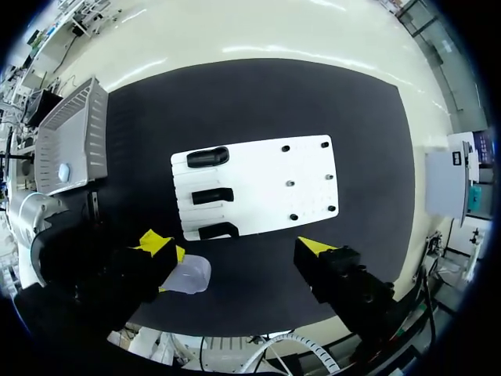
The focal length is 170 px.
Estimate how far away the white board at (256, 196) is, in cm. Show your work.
Real span ≈ 15.4 cm
Edge pixels: (250, 143), (261, 232)
Apparent span = √((261 − 250)² + (232 − 143)²) = 90 px
Distance = focal length × real span / apparent span = 170 × 15.4 / 90 = 29.1 cm
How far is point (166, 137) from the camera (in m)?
0.27
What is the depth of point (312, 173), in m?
0.28
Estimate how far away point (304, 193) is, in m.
0.28
